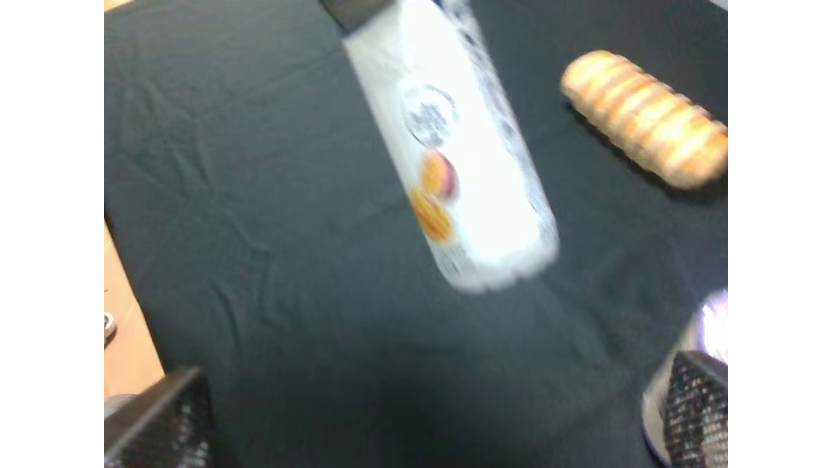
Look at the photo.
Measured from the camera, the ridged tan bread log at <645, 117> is 43.0 cm away.
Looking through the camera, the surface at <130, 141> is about 53.9 cm away.
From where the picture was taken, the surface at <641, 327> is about 38.9 cm away.
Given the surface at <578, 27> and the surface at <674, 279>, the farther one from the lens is the surface at <578, 27>.
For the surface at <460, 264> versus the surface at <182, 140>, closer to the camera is the surface at <460, 264>.
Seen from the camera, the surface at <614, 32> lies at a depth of 54.3 cm.
